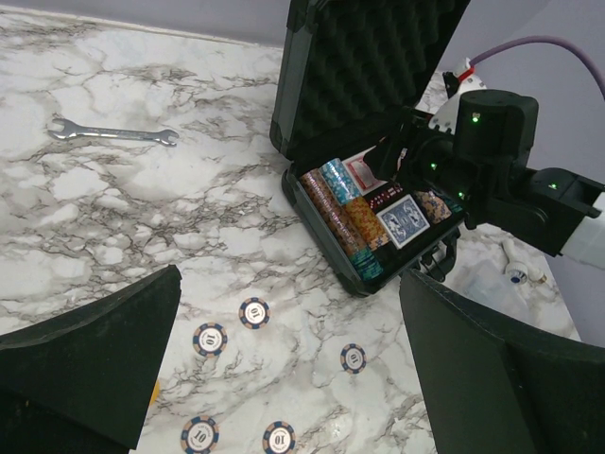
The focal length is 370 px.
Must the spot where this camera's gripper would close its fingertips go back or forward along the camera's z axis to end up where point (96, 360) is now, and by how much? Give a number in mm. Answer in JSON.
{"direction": "back", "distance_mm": 58}

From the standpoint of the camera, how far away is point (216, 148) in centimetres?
53.7

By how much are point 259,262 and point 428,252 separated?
0.270 m

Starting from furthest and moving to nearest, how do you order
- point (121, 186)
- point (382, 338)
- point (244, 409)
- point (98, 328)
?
1. point (382, 338)
2. point (121, 186)
3. point (244, 409)
4. point (98, 328)

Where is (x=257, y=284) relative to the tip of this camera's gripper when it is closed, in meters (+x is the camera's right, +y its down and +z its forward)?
(-0.057, 0.051, 0.343)

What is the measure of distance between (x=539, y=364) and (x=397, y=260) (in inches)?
19.80

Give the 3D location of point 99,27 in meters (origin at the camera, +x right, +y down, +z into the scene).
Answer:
(-0.294, -0.292, 0.525)

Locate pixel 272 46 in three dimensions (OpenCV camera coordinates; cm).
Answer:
(-5.7, -32.8, 65.5)

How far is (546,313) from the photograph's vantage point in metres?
0.722

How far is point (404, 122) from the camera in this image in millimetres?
460

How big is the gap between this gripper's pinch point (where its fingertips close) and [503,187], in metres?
0.301

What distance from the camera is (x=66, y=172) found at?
43.9cm

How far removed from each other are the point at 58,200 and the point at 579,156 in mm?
894

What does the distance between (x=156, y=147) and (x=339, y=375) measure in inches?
15.56

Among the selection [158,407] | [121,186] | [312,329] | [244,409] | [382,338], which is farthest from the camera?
[382,338]

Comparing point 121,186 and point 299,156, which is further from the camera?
point 299,156

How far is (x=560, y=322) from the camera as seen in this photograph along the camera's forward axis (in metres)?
0.729

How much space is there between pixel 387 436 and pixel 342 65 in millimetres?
494

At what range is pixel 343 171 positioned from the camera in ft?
1.835

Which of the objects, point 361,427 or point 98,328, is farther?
point 361,427

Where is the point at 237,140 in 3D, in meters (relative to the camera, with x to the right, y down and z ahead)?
(-0.101, -0.137, 0.557)

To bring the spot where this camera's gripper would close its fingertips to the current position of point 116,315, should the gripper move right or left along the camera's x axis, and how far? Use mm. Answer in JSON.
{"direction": "left", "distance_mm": 45}

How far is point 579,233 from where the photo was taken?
332mm

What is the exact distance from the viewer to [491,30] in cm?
78.2

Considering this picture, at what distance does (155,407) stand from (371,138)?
49.7 centimetres

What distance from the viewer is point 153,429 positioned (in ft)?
1.271
